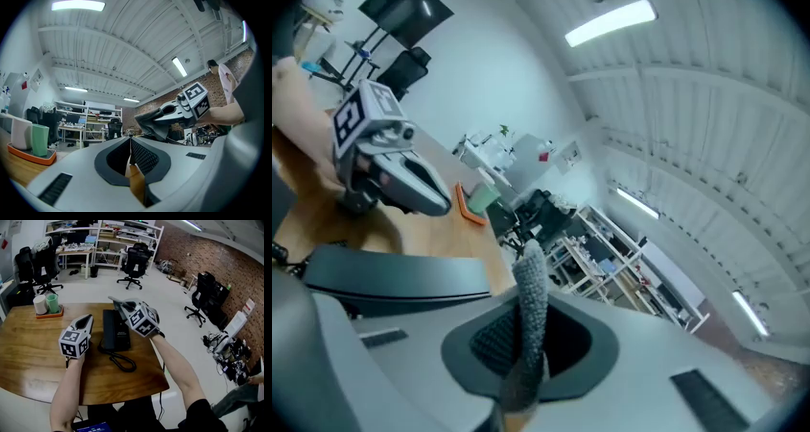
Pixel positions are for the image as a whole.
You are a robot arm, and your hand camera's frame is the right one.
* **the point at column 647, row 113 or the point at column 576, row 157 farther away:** the point at column 576, row 157
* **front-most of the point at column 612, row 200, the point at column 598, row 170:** the point at column 598, row 170
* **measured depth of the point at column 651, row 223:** 3.39 meters
